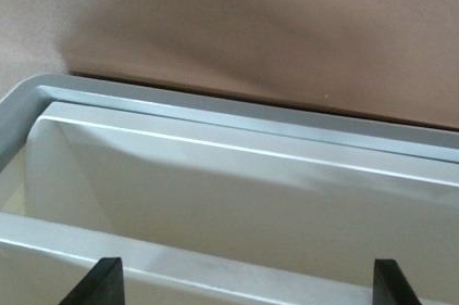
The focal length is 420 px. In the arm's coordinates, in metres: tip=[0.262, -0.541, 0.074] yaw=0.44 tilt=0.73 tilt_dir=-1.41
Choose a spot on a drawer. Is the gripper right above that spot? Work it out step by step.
Drawer: pixel (293, 186)
Spot straight below the gripper: (247, 283)
Error right in the image ≈ 0.006 m
Error up in the image ≈ -0.014 m (measured in the arm's xy plane; from this camera angle, the point appears above the landing spot)
Image right, in the arm's axes = (cos(yaw), sin(yaw)) = (cos(0.44), sin(0.44)) = (0.905, 0.426)
Image up, in the arm's axes = (-sin(yaw), cos(yaw)) = (-0.426, 0.905)
Move = error right × image right + error up × image up = 0.006 × (0.905, 0.426) + (-0.014) × (-0.426, 0.905) = (0.011, -0.010) m
Goal = tip + move = (0.262, -0.541) + (0.011, -0.010) = (0.273, -0.551) m
Length of the move = √(0.011² + (-0.010)²) = 0.015 m
Lined up (within 0.02 m)? 0.015 < 0.02, so yes
